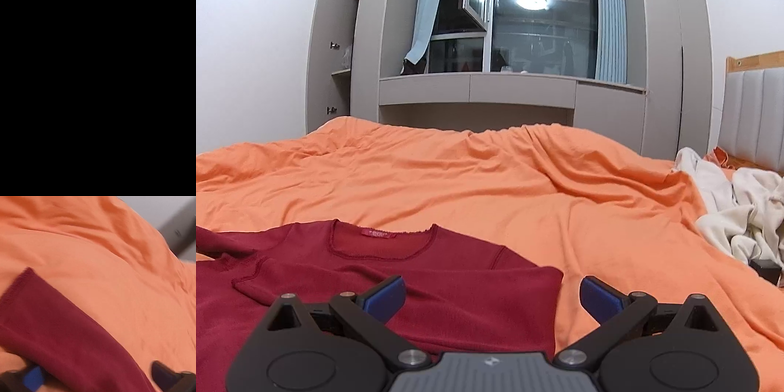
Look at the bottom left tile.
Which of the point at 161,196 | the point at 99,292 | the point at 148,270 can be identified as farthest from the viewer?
the point at 161,196

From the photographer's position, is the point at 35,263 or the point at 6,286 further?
the point at 35,263

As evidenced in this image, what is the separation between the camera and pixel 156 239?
63.3cm

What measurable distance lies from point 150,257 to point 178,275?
0.928 feet

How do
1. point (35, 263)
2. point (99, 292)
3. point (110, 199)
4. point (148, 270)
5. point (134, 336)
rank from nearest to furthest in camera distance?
point (35, 263), point (99, 292), point (134, 336), point (110, 199), point (148, 270)

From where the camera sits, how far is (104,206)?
0.40 meters

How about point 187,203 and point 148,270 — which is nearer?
point 148,270

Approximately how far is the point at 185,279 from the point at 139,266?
1.486 ft

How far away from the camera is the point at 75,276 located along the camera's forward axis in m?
0.25

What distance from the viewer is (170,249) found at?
81.12 inches

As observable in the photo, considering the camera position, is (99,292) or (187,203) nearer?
(99,292)

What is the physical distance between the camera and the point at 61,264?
249mm

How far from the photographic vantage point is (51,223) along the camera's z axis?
12.32 inches

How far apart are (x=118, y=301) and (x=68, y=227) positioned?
17.9 centimetres

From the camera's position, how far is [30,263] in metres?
0.21

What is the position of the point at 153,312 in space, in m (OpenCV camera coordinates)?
(0.146, 0.046, 0.453)

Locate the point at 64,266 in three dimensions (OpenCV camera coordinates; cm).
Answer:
(-4.7, -4.0, 25.1)

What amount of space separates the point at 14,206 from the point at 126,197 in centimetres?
131.1

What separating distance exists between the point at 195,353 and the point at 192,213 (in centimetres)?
171.7

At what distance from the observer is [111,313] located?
0.27 meters

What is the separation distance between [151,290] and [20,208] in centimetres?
42.6

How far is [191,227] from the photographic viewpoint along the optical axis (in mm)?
1824

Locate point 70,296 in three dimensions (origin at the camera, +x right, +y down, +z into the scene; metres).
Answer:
(-0.034, 0.003, 0.218)
